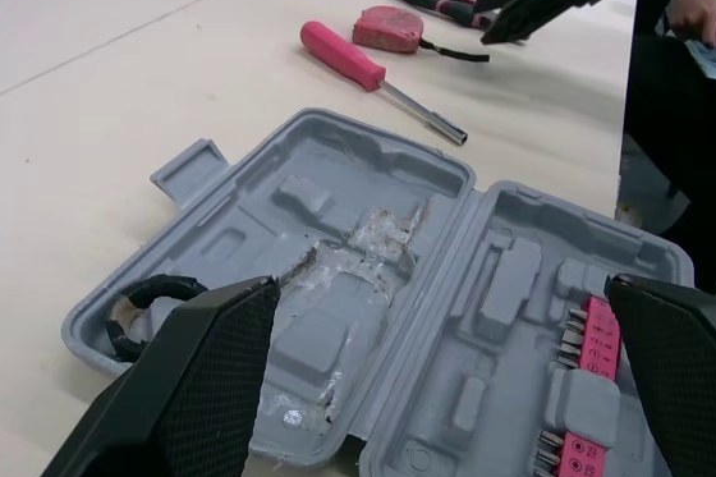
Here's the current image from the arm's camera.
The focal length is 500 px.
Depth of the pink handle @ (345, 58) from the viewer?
around 15.8in

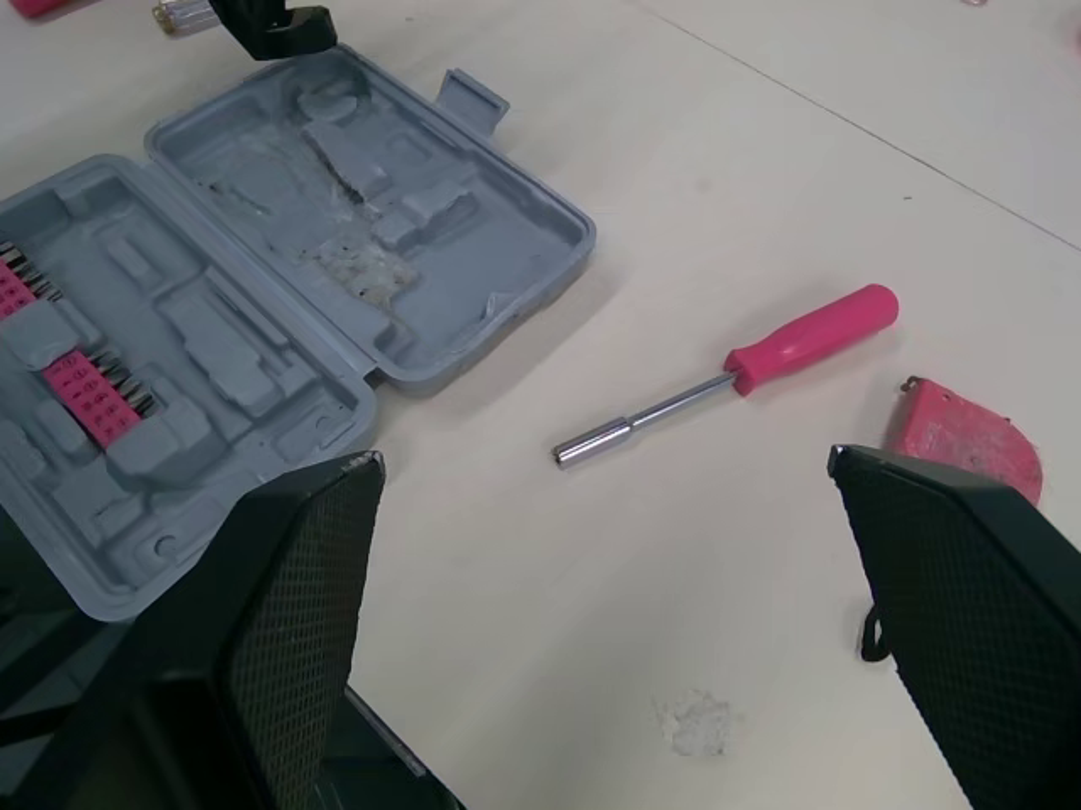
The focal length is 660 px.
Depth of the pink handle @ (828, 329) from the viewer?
around 12.2in

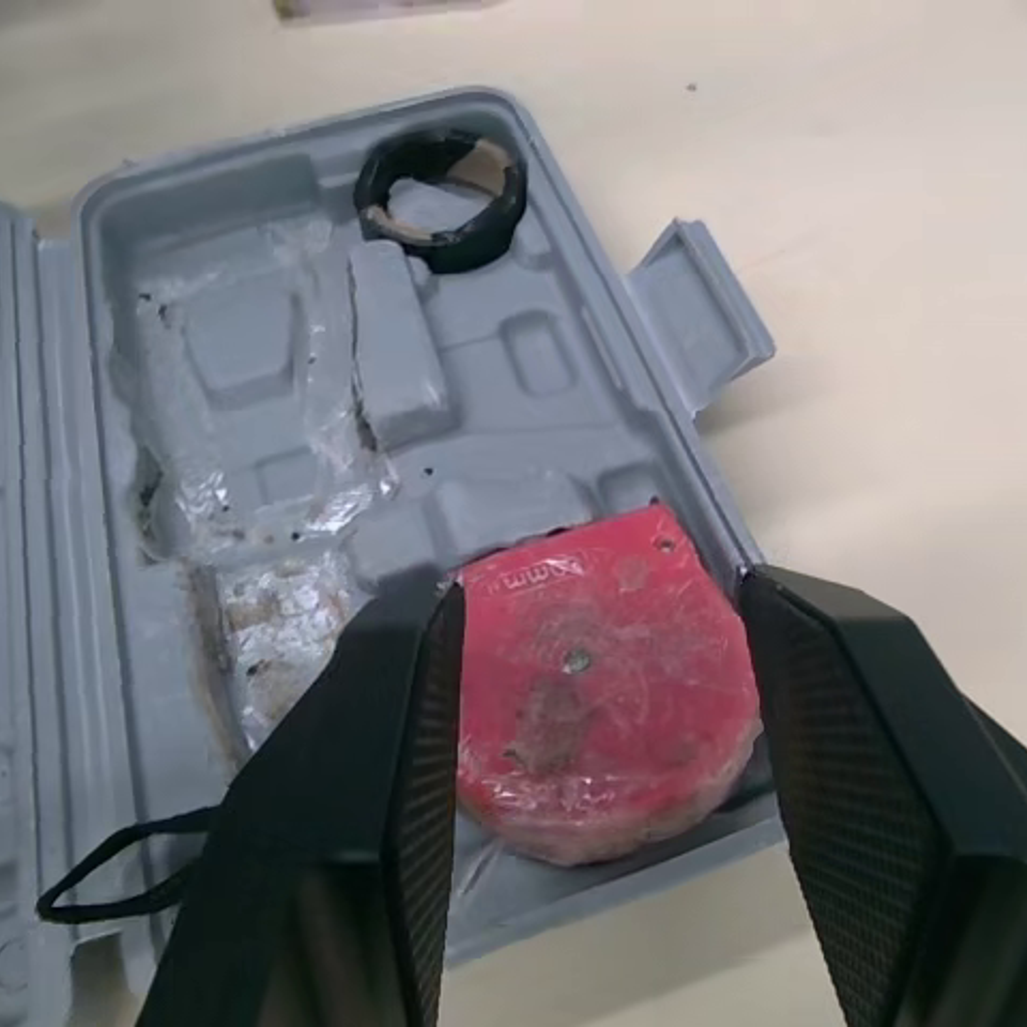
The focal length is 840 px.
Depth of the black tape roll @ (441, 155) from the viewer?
around 9.2in

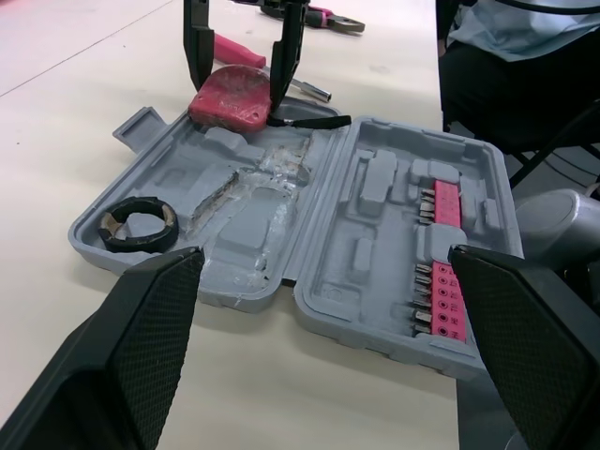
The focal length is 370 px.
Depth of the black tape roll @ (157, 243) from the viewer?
around 8.1in

